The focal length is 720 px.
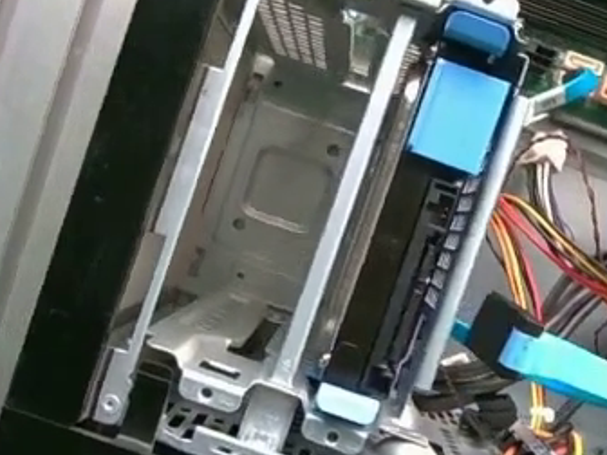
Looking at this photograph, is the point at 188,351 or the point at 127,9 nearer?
the point at 188,351

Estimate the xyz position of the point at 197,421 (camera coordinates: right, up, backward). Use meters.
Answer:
(-0.029, -0.053, -0.196)

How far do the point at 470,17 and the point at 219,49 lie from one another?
0.065m

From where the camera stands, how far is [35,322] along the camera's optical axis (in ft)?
0.589

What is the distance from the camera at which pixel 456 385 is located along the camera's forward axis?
10.97 inches

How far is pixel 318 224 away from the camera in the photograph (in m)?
0.347

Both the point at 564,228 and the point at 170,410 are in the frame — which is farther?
the point at 564,228

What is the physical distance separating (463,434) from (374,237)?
12.2 centimetres

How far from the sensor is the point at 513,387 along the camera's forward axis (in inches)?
11.37

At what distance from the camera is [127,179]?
0.583 feet

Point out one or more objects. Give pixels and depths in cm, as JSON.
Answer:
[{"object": "disk", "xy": [416, 237], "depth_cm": 19.5}]

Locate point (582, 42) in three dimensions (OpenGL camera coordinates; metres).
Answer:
(0.128, 0.085, -0.322)

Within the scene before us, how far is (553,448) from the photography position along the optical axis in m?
0.182

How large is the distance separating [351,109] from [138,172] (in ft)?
0.603

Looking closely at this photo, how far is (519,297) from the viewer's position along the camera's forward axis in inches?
10.70

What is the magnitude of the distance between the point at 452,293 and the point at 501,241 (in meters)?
0.088

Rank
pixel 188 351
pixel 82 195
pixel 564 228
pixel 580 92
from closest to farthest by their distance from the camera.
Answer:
pixel 82 195 → pixel 188 351 → pixel 580 92 → pixel 564 228

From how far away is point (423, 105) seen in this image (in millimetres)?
189
